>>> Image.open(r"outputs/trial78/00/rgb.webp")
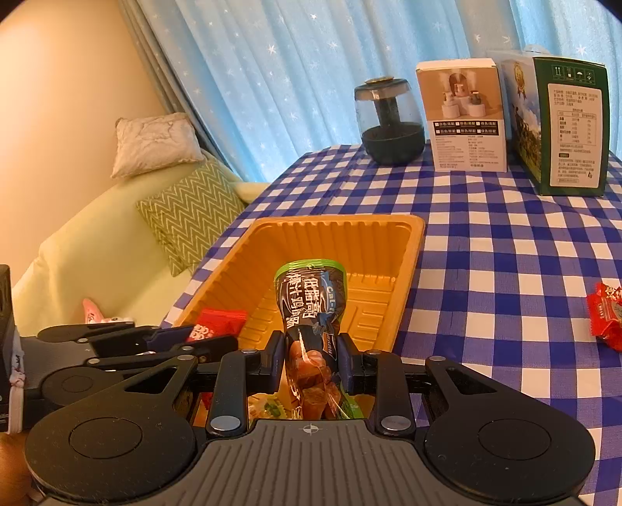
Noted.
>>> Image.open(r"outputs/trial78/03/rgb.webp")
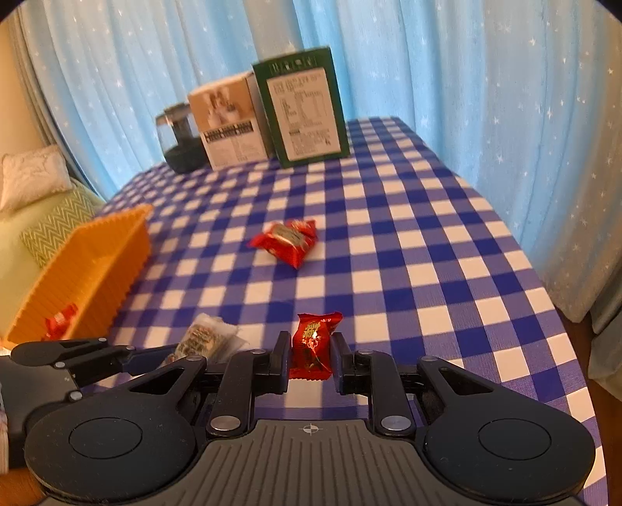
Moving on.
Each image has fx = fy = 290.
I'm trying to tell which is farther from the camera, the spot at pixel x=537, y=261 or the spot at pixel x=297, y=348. the spot at pixel x=537, y=261
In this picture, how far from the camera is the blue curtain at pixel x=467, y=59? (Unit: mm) 497 millimeters
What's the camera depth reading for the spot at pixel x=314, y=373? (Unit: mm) 137 millimeters
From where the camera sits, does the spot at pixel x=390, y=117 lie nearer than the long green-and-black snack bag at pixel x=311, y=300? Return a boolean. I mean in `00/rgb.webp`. false
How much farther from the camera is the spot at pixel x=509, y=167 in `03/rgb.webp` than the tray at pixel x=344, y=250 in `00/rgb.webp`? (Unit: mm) 312 millimeters
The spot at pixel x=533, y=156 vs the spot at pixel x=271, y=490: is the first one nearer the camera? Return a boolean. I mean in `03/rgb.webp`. false
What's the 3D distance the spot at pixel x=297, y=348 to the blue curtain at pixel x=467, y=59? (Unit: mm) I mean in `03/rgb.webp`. 768 millimeters
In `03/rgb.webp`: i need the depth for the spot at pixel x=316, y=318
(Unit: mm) 152 millimeters
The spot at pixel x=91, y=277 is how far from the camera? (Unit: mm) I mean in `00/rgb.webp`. 987 millimeters
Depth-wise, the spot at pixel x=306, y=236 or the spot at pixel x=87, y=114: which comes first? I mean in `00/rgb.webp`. the spot at pixel x=306, y=236
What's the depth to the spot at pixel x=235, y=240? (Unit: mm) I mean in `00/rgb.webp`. 492 millimeters
